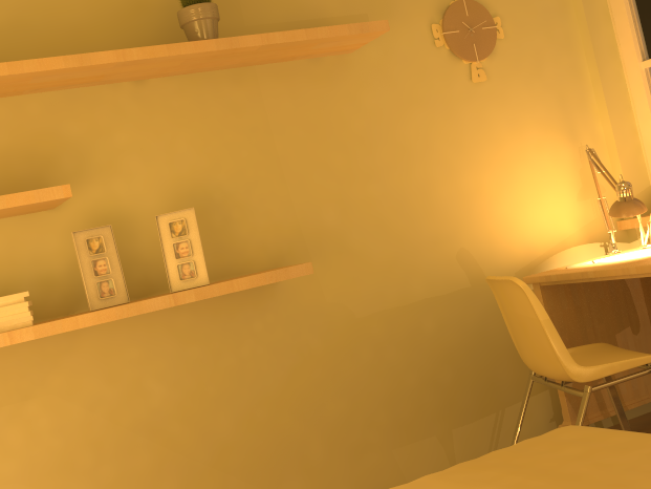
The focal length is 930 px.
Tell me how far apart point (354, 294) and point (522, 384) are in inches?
33.6

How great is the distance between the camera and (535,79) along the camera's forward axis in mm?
4086

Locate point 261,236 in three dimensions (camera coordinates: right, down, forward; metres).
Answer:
(-0.24, -0.03, 3.42)

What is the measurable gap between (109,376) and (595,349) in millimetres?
1765

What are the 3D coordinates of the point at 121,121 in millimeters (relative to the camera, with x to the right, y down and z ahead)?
(-718, -433, 3215)

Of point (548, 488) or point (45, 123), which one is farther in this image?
point (45, 123)

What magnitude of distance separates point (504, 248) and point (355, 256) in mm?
706

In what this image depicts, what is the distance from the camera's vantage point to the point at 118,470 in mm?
3099

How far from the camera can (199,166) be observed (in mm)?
3334

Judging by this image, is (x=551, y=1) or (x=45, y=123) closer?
(x=45, y=123)

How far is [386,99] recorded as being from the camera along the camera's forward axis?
147 inches

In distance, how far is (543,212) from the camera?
13.2 feet

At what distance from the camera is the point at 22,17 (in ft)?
10.1

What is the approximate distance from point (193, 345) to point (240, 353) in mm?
181

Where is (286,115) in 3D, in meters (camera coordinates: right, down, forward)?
(-0.15, -0.49, 3.52)

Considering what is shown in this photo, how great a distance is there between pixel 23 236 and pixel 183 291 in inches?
22.8

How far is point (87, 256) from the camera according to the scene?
9.72 feet

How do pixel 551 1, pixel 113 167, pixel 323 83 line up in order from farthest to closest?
pixel 551 1 > pixel 323 83 > pixel 113 167

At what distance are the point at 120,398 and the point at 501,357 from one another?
1.59 metres

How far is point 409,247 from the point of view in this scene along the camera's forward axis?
12.2ft

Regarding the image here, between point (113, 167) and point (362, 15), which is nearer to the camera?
point (113, 167)

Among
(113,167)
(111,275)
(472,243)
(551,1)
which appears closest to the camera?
(111,275)

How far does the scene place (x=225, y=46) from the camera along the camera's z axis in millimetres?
3098
